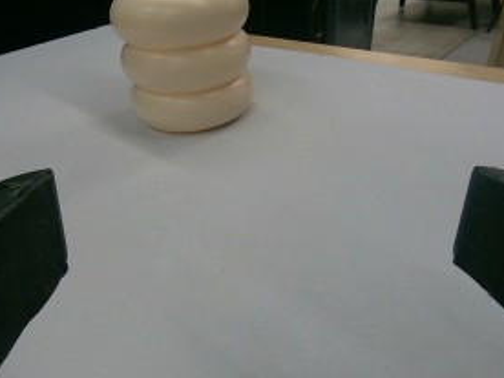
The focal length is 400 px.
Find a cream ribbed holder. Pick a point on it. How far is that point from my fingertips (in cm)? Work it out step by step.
Where the fingertips would meet: at (262, 212), depth ≈ 11.2 cm
Cream ribbed holder: at (179, 30), depth ≈ 26.3 cm
Forward = object depth − fingertip depth = 26.3 − 11.2 = 15.1 cm
Right of the fingertips ≈ -4.3 cm
Down from the fingertips ≈ -11.3 cm
Distance = √(forward² + right² + down²) = √(15.1² + (-4.3)² + (-11.3)²) = 19.3 cm
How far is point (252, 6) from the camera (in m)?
1.351
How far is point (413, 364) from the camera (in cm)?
14.5
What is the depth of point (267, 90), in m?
0.375
